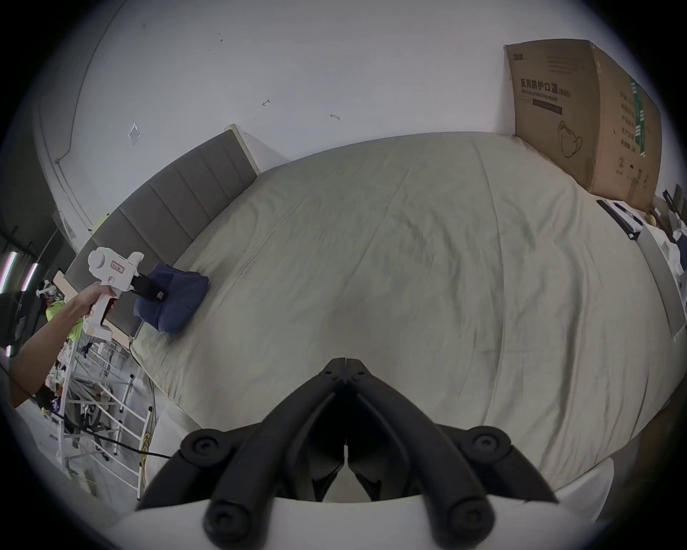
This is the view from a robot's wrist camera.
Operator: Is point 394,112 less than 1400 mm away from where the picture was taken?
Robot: yep
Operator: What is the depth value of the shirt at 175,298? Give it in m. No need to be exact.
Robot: 0.35
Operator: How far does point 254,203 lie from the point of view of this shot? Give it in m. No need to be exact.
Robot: 0.71
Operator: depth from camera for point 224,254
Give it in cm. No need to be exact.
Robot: 52
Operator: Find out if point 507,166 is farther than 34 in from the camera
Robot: nope
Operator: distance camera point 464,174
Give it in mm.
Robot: 431
